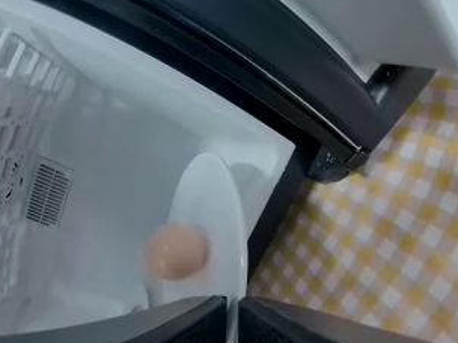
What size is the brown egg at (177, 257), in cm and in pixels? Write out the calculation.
Real span ≈ 3.8 cm
Opposite edges: (177, 224), (177, 279)
Span in the image = 279 - 224 = 55 px
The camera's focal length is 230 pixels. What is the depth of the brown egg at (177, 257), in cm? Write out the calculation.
Distance from the camera = focal length × real span / span in the image = 230 × 3.8 / 55 = 15.9 cm
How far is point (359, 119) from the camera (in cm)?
11.1
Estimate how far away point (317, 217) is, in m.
0.18
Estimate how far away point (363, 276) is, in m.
0.13
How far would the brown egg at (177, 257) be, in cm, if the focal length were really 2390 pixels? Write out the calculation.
Distance from the camera = focal length × real span / span in the image = 2390 × 3.8 / 55 = 165.1 cm
